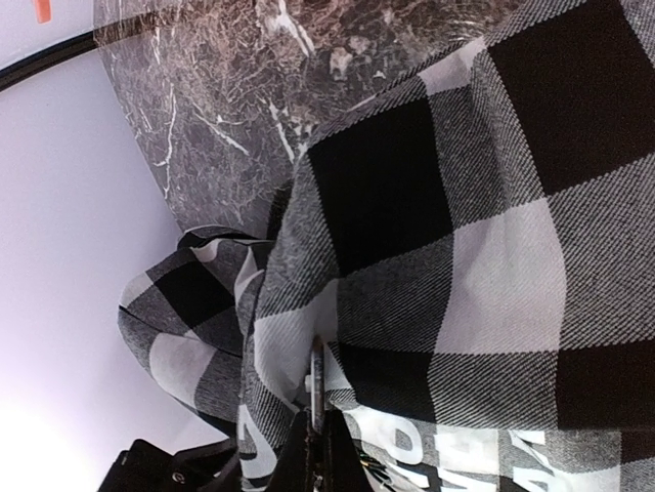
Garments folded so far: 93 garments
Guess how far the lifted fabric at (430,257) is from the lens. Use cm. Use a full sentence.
Measured from the camera, the lifted fabric at (430,257) is 9.5 centimetres away.
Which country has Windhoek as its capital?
Windhoek is the capital of Namibia.
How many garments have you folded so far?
I have folded 93 garments so far.
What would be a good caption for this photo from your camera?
A black and white checked cloth bunched up near a brown marbled surface, seen from a gripper's camera.
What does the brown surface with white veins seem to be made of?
It looks like marble or a marble-patterned material.
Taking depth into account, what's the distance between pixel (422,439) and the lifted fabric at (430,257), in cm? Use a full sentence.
distance from pixel (422,439) to the lifted fabric at (430,257) is roughly 13.3 centimetres
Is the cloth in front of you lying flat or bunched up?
It is bunched up, with folds in it.
